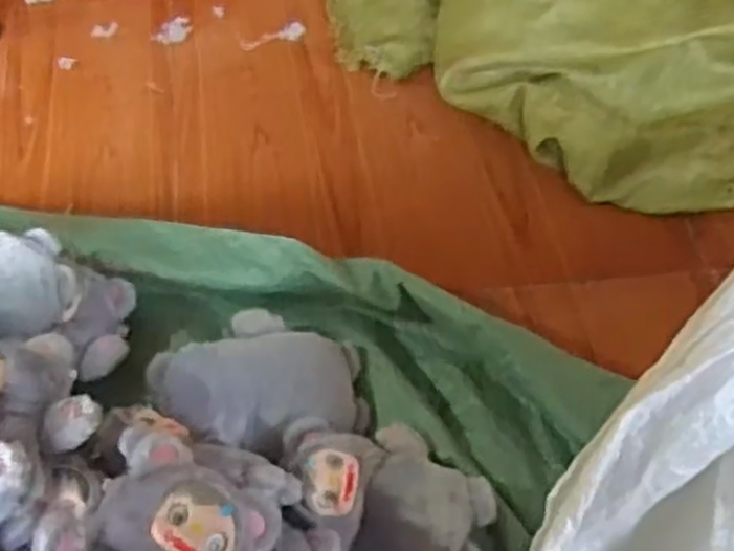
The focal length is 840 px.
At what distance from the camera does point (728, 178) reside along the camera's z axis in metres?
0.977

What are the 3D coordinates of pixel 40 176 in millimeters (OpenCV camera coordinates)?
(-405, -122, 1011)

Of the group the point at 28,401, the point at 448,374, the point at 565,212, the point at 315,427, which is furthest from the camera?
the point at 565,212

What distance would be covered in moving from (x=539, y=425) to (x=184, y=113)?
1.942 ft

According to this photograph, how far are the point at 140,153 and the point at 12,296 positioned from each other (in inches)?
12.40

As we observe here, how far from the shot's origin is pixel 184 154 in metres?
1.039

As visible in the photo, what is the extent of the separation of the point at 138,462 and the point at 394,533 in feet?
0.791

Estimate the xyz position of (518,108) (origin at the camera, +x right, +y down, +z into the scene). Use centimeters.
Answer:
(17.6, -19.6, 101.3)

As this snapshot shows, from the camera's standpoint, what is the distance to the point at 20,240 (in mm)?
820

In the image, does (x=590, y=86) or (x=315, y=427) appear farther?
(x=590, y=86)

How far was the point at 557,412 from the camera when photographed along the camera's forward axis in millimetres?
795

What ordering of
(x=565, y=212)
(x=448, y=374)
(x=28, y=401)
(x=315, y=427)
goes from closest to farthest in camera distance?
(x=28, y=401) < (x=315, y=427) < (x=448, y=374) < (x=565, y=212)

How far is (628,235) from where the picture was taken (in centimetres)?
98.0

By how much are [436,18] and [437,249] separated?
0.349 m

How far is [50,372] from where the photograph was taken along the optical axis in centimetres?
65.4

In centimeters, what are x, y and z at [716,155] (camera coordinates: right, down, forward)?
(39.9, -13.6, 100.4)

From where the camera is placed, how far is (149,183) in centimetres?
101.5

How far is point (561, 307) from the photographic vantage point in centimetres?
93.2

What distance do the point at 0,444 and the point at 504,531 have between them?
0.429 meters

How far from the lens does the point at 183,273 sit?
86.4cm

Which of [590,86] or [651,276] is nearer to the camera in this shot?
[651,276]

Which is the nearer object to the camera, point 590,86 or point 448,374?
point 448,374

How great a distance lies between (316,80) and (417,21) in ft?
0.500
